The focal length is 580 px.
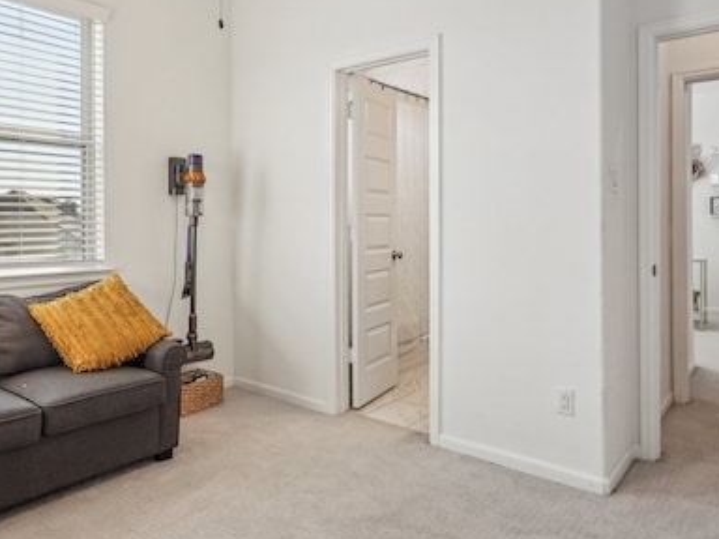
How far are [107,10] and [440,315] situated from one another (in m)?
2.63

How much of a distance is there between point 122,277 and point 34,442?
1347mm

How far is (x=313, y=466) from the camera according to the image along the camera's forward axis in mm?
2917

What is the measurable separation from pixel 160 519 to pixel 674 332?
3.38 metres

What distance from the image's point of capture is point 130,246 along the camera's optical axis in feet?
11.6

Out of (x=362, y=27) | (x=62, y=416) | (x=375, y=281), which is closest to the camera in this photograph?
(x=62, y=416)

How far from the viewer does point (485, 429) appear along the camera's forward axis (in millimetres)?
3078

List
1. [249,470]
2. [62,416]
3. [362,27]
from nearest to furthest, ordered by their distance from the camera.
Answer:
[62,416] → [249,470] → [362,27]

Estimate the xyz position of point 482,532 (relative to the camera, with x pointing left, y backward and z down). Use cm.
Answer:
(-46, -238, 100)

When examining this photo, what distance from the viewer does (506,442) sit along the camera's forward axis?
3014mm

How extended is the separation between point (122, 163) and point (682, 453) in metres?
3.50

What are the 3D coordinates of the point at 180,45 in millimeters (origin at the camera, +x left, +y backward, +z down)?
(1198, -3702, -1495)

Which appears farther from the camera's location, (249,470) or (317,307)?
(317,307)

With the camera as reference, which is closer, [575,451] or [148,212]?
[575,451]

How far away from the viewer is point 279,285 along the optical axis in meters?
3.90

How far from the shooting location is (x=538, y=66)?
276 centimetres

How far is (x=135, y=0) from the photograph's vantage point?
3420mm

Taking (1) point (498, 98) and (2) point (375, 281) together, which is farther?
(2) point (375, 281)

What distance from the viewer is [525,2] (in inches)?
109

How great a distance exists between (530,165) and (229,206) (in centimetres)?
217

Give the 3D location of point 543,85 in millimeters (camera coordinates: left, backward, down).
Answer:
(-852, -2750, -868)

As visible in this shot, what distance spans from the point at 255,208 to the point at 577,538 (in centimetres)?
266

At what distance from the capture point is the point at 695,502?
8.83 feet
